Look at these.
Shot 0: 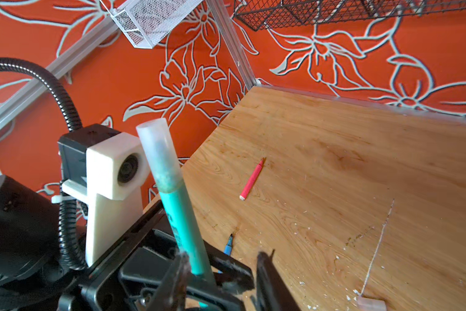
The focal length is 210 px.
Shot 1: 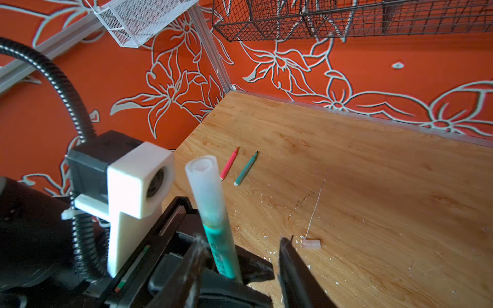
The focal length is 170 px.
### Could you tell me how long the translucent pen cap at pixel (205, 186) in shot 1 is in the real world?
38 mm

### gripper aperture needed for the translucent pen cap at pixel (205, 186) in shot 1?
15 mm

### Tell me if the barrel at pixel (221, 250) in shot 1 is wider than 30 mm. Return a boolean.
False

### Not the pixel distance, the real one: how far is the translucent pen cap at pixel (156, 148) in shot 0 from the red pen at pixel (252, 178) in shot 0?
459 mm

